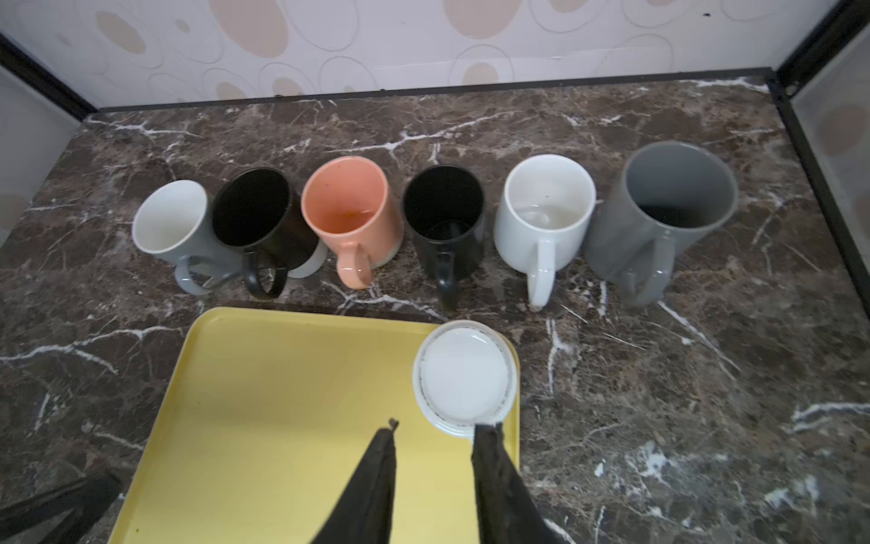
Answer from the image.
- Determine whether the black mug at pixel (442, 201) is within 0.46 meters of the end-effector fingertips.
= yep
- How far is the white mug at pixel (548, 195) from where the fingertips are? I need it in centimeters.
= 30.2
